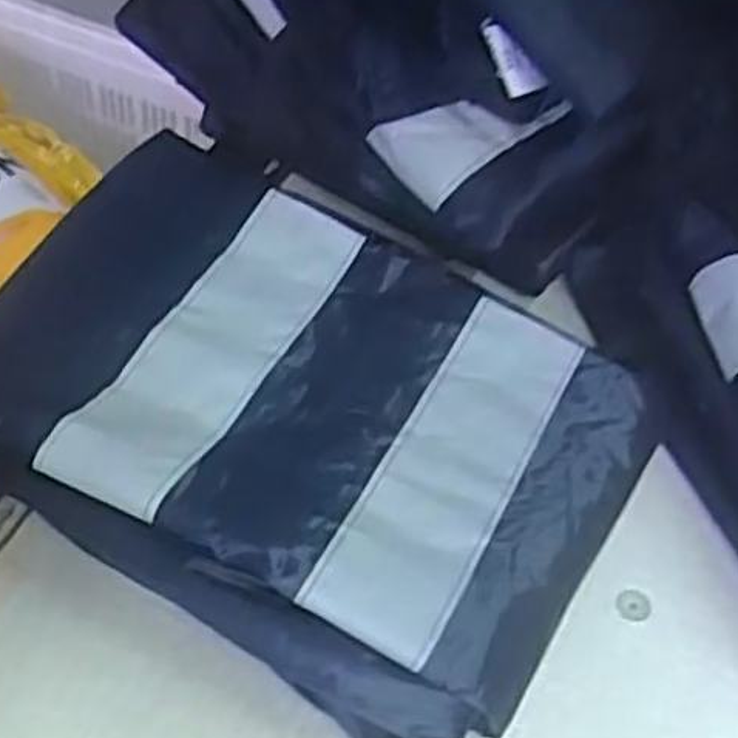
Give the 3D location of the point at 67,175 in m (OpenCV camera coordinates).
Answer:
(-0.369, -0.237, 1.314)

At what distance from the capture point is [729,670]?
437mm

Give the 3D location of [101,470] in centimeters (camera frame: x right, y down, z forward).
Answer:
(-9.9, 3.7, 39.3)

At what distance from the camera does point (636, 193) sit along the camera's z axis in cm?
53.7

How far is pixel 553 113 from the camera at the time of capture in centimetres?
51.2

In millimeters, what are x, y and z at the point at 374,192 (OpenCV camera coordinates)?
(2, -87, 539)

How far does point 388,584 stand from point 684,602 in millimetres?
144

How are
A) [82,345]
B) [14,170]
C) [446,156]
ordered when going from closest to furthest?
1. [82,345]
2. [446,156]
3. [14,170]

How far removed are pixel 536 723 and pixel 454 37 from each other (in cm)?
28.0

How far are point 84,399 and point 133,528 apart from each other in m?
0.055

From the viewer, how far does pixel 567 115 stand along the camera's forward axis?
51.6 cm

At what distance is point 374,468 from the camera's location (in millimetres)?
425

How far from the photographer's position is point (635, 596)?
45.4cm

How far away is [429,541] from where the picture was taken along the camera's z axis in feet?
1.329

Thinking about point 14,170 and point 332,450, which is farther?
point 14,170

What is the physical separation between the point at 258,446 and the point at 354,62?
17.7 centimetres

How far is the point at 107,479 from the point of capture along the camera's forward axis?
39.3 centimetres

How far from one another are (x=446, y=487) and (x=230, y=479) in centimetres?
8.5

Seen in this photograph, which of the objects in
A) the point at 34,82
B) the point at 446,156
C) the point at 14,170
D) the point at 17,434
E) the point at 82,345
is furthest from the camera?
the point at 34,82

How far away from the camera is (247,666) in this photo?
409 millimetres

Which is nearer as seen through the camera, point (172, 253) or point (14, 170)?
point (172, 253)

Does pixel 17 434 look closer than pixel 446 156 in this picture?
Yes

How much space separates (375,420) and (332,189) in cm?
17.2
